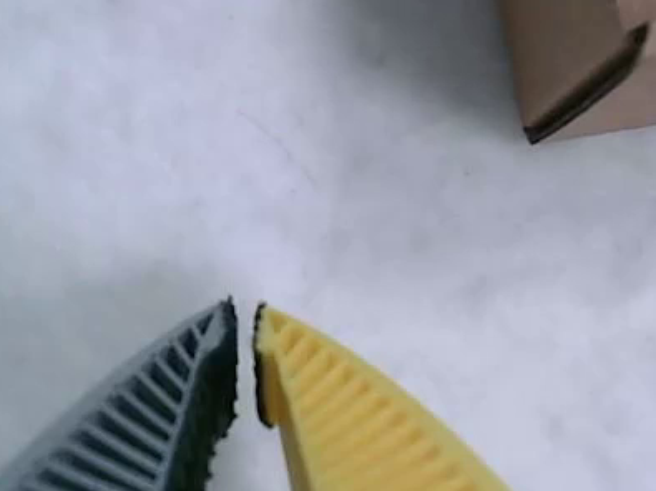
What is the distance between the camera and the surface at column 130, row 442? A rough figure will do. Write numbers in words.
Four inches

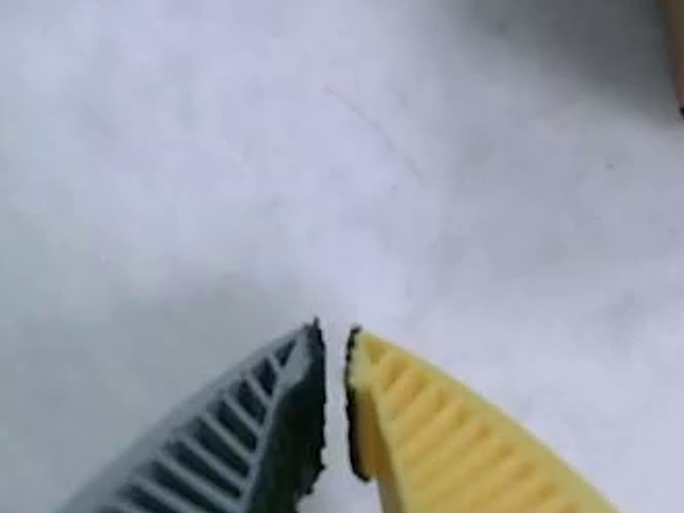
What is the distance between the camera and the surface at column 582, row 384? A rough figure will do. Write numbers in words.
Six inches

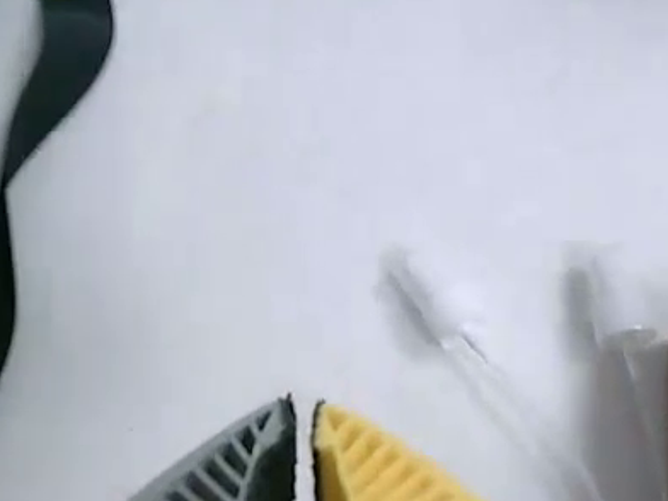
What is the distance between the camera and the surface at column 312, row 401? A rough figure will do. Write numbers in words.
Twelve inches

